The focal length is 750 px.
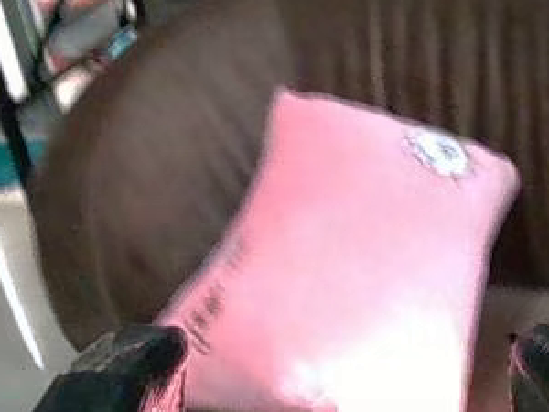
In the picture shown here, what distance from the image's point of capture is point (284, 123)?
815mm

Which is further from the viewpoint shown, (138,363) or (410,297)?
(410,297)

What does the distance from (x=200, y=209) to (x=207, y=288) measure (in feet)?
0.604

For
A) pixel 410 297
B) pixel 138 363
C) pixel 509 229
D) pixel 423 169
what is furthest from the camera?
pixel 509 229

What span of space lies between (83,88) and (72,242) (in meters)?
0.187

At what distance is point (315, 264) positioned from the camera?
2.049 ft

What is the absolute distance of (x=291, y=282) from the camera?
24.13 inches

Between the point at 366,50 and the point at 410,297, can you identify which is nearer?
the point at 410,297

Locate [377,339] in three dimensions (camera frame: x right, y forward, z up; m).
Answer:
(0.082, 0.578, -0.106)

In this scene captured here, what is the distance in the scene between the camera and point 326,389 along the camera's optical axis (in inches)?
21.84

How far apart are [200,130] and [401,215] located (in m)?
0.255

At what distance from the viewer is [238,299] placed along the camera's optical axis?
1.993 feet

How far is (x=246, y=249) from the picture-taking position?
0.655 m

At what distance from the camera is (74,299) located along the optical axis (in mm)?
747

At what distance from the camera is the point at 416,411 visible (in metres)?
0.559

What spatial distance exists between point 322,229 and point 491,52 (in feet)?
1.033

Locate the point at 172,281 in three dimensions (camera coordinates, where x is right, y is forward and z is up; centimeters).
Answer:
(-10.4, 76.7, -7.9)

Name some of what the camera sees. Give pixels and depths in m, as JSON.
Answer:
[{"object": "pillow", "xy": [343, 277], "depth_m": 0.614}]
